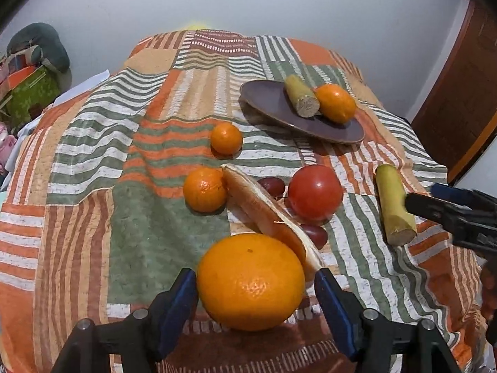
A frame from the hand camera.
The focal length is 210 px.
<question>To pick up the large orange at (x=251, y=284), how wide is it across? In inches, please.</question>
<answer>2.3 inches</answer>
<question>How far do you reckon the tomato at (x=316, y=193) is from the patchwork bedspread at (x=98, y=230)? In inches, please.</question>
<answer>7.2 inches</answer>
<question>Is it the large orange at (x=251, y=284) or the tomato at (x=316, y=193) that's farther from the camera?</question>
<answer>the tomato</answer>
